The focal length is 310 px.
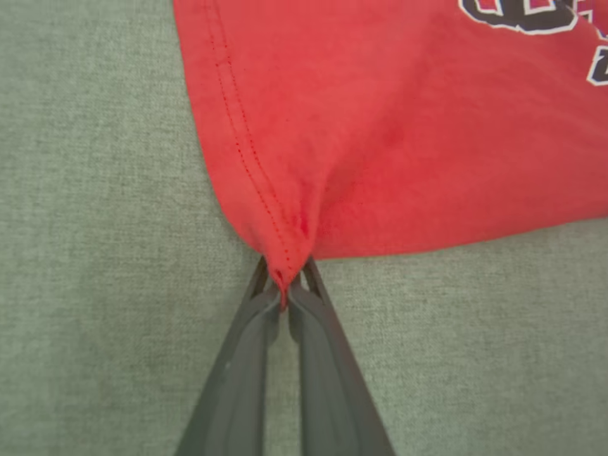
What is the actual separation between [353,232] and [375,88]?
0.055m

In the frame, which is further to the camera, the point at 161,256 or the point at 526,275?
the point at 526,275

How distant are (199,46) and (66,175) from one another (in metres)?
0.064

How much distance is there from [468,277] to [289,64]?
0.336 ft

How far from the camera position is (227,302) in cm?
9.2

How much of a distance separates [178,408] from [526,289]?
0.421ft

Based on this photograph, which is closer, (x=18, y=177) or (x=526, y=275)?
(x=18, y=177)

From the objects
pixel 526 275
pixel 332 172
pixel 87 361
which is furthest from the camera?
pixel 526 275

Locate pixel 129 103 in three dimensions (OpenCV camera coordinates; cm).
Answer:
(-5.8, -4.1, 9.7)

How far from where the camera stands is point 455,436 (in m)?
0.106

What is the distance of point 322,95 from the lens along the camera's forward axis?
4.42 inches

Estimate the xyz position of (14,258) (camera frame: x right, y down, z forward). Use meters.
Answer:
(-0.081, 0.009, 0.079)

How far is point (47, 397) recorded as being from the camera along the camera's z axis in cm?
7.6

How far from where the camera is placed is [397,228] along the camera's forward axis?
111mm

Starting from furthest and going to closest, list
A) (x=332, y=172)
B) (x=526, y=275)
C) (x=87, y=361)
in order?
(x=526, y=275), (x=332, y=172), (x=87, y=361)

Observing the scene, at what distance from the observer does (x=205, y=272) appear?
9.2 centimetres

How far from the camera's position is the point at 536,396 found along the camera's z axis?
0.386 ft

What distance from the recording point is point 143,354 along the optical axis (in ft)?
0.275

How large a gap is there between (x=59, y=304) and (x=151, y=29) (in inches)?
3.88

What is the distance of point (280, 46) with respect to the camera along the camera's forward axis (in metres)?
0.116

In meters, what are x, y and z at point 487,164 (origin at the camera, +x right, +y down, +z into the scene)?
(0.072, -0.025, 0.126)

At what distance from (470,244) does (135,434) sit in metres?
0.124
